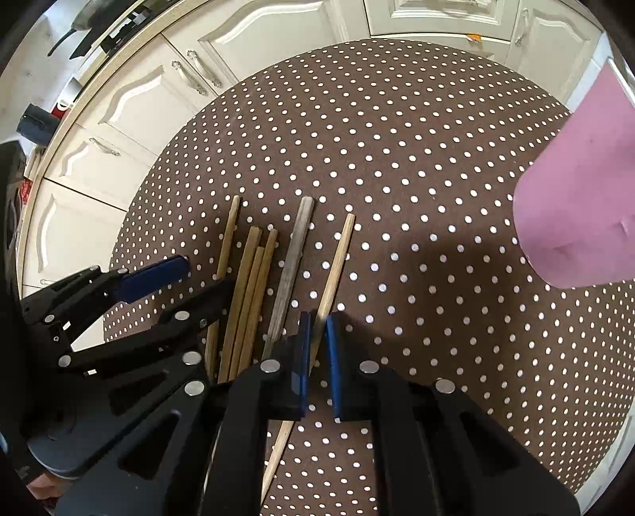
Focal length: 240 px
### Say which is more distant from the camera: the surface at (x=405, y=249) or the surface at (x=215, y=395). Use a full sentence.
Between the surface at (x=215, y=395) and the surface at (x=405, y=249), the one that lies farther from the camera is the surface at (x=405, y=249).

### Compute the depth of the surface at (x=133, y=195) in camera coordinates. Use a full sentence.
The picture puts the surface at (x=133, y=195) at a depth of 81.1 cm.

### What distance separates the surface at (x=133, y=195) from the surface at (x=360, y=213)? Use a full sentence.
A straight line from the surface at (x=133, y=195) to the surface at (x=360, y=213) would be 108.8 cm long.

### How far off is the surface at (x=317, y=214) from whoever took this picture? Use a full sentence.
Looking through the camera, the surface at (x=317, y=214) is about 13.4 cm away.

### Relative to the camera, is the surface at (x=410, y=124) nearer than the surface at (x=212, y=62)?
Yes.

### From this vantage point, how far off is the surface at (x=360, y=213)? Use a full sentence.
The camera is separated from the surface at (x=360, y=213) by 12.8 cm.

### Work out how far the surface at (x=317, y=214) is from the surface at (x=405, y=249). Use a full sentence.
A straight line from the surface at (x=317, y=214) to the surface at (x=405, y=249) would be 5.1 cm long.

